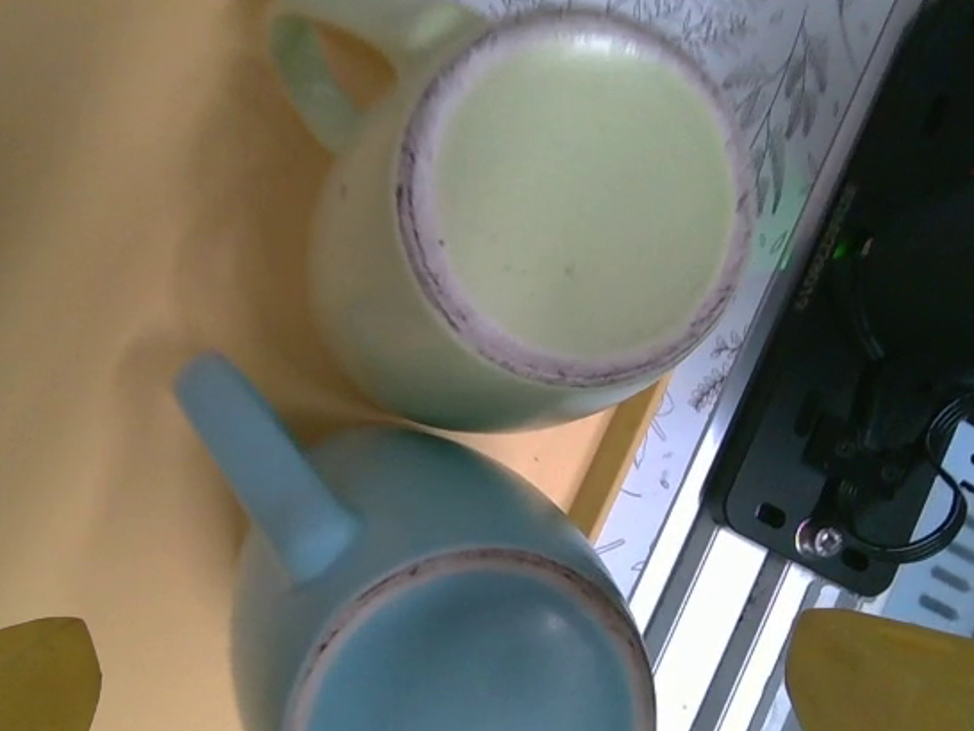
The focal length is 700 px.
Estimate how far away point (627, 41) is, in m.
0.103
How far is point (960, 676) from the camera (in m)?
0.070
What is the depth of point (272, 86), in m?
0.193
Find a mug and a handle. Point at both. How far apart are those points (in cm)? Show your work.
Mug: pixel (530, 239), depth ≈ 10.0 cm
Handle: pixel (307, 525), depth ≈ 11.1 cm
Gap in the image plane ≈ 5.5 cm
Depth gap = 11.1 - 10.0 = 1.1 cm
Straight-line distance = √(gap in the image plane² + depth gap²) = √(5.5² + 1.1²) = 5.6 cm
